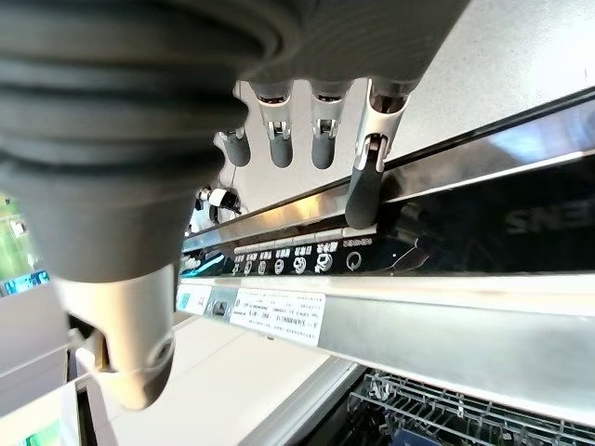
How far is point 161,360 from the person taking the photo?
84 millimetres

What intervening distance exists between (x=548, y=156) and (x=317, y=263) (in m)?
0.106

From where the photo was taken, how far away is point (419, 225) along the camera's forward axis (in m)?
0.113

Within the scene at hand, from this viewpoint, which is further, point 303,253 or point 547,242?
point 303,253

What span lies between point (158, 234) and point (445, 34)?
0.082 m

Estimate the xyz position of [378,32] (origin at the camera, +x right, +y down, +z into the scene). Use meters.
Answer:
(0.021, -0.045, 0.065)

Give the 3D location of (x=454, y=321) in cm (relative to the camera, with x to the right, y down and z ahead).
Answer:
(5.0, 2.5, 8.7)

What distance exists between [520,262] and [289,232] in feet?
0.421

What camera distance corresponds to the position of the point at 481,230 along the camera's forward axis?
0.310ft

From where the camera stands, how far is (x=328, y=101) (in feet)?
0.464

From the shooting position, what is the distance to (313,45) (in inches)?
2.60

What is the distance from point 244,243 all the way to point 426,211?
0.523 ft

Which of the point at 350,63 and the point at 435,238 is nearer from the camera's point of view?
the point at 350,63

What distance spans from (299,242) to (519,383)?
0.416 feet

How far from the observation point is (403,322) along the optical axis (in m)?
0.098

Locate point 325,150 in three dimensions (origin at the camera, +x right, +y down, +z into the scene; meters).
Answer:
(0.028, -0.057, 0.194)

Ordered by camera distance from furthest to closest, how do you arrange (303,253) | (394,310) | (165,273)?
(303,253) > (394,310) > (165,273)

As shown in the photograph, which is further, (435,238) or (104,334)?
(435,238)

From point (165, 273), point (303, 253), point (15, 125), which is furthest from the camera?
point (303, 253)

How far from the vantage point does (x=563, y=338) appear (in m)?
0.069

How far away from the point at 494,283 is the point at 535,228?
0.79 inches

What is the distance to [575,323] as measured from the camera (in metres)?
0.068

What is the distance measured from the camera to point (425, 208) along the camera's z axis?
0.374 feet
